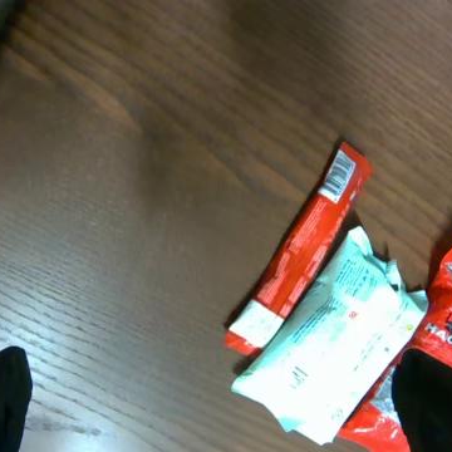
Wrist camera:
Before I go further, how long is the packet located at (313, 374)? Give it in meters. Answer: Roughly 0.131 m.
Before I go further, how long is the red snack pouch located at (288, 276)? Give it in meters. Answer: Roughly 0.155 m.
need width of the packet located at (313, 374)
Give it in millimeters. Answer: Roughly 72 mm.
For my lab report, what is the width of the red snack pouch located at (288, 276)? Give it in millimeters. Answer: Roughly 28 mm.
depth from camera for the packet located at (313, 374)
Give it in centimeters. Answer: Roughly 26.0 cm.
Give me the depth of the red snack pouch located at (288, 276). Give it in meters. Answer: Roughly 0.268 m.
